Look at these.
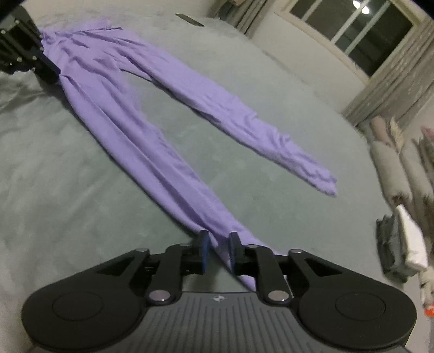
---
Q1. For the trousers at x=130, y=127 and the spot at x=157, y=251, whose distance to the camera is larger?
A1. That would be the trousers at x=130, y=127.

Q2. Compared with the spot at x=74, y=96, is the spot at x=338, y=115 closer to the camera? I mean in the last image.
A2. Nope.

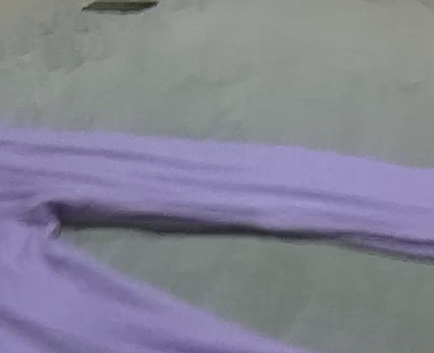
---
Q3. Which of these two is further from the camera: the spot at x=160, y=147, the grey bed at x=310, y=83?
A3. Looks like the grey bed at x=310, y=83.

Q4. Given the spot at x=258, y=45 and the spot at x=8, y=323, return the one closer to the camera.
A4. The spot at x=8, y=323 is in front.

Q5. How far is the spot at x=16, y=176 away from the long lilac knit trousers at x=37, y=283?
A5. About 5.4 in, straight-line.

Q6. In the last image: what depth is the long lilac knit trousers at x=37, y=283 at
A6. Looks like 9.8 in.

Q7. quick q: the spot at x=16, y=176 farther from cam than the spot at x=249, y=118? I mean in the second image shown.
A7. Nope.

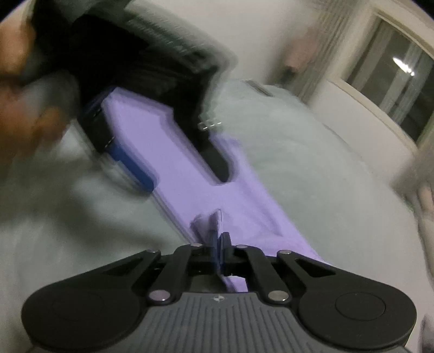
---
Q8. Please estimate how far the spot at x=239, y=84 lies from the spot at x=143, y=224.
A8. Around 36.6 in, point to point.

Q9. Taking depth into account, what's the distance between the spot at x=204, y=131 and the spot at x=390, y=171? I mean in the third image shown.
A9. The distance is about 104.9 in.

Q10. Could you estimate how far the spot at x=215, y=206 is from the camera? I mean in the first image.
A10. 7.4 in.

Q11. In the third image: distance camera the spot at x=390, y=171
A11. Close to 69.0 in.

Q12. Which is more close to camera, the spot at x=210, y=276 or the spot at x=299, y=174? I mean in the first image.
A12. the spot at x=210, y=276

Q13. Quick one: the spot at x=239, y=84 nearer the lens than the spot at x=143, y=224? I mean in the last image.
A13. Nope.

